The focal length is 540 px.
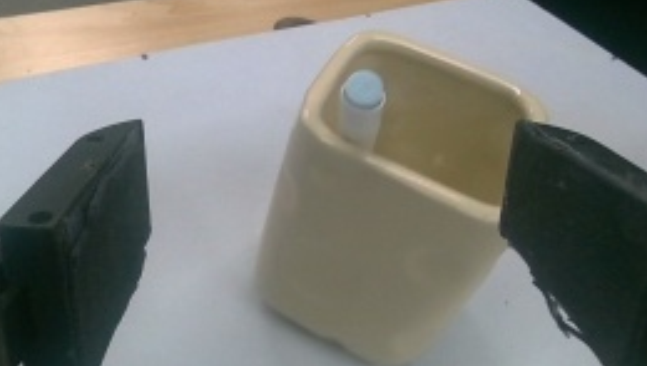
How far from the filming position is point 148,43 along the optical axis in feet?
1.294

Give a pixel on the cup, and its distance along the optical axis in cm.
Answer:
[391, 212], 17.5 cm

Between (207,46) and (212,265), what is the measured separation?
0.597 ft

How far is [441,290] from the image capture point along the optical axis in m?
0.191

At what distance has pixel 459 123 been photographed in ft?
0.762

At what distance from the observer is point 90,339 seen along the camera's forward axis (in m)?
0.073

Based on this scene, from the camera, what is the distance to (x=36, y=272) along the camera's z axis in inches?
2.55

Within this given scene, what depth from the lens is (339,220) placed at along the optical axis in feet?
0.612

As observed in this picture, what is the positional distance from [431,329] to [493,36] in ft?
1.145

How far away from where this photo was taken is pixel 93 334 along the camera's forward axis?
0.073 meters

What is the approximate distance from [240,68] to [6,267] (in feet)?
1.028

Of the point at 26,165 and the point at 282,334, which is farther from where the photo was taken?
the point at 26,165

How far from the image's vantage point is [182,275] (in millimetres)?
248

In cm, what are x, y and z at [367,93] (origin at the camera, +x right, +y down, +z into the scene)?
(1.1, -2.4, 14.7)

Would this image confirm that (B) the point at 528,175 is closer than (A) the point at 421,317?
Yes

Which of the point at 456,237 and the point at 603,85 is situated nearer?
the point at 456,237

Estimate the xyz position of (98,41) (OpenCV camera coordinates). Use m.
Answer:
(-0.168, -0.105, 0.381)

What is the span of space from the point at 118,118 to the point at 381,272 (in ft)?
0.628
